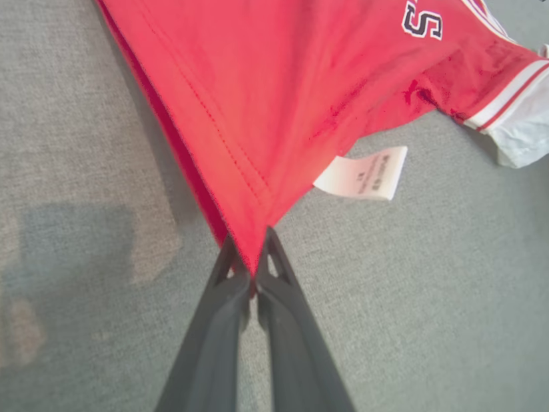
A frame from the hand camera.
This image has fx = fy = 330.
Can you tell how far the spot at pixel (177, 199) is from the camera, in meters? Roughly 0.158 m.
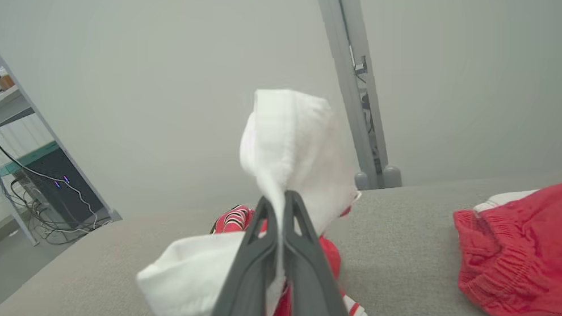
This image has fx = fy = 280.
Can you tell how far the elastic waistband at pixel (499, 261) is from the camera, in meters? Roughly 0.184 m.
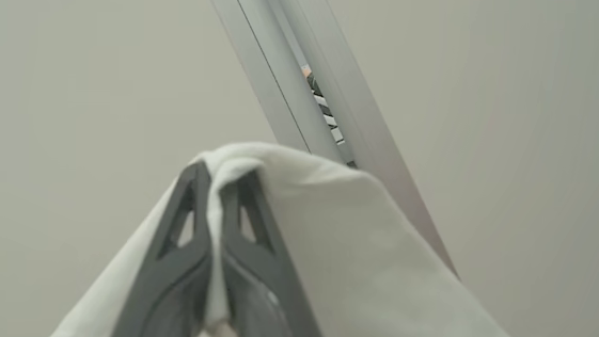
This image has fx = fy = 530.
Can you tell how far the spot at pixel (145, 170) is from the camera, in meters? Roughly 0.433 m.
